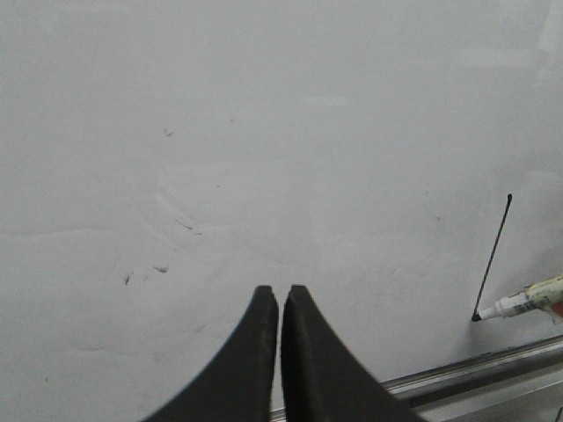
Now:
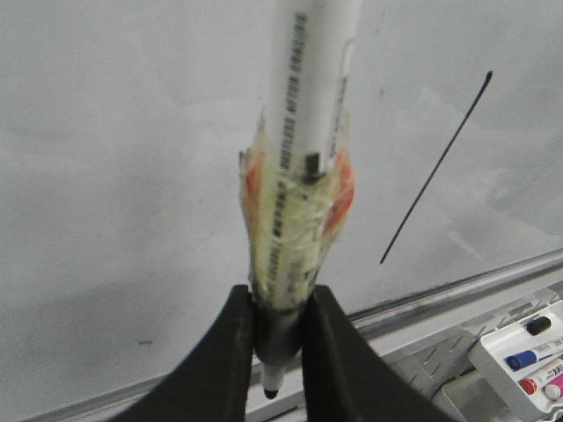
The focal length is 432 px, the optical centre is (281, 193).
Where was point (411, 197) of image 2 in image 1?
[478, 273]
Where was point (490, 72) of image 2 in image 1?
[510, 194]
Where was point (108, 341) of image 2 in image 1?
hidden
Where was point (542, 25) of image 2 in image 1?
[532, 163]
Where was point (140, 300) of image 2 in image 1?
hidden
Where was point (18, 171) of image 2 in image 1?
[278, 279]
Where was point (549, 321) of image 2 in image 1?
out of view
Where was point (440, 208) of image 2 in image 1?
[506, 279]
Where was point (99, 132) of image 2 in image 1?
[307, 258]
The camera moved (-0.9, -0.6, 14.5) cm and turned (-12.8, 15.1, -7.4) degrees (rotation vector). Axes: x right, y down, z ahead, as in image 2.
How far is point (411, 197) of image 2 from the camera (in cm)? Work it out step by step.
Same point in image 1: (478, 273)
Lens distortion: small
With the camera's turn undone = (478, 273) rotated by (12.8, -15.1, 7.4) degrees = (345, 188)
Disparity in x = 345 - 411 = -66 px
Pixels from centre = 345 - 281 = 64 px
Depth = (focal length · move right - pixels from centre · move ahead) / disparity = (432 · (-0.9) - 64 · 14.5) / (-66) = (-388.8 - 928) / (-66) = -1316.8 / (-66) = 20.0 cm
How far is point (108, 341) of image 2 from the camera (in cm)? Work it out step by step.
Same point in image 1: hidden, so can't triangulate
Estimated depth ≈ 14.9 cm
